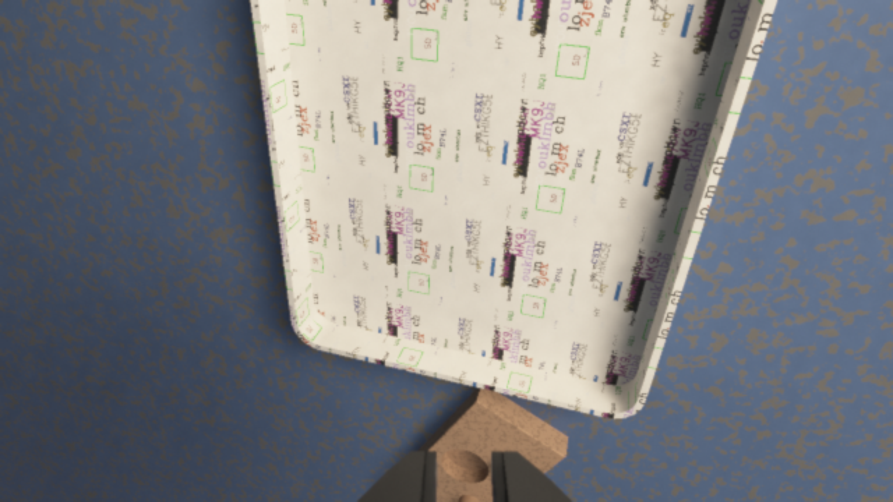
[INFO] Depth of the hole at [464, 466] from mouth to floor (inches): 0.4
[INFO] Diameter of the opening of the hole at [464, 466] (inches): 1.1
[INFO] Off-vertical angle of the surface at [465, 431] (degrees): 90
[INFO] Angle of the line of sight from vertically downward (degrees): 35
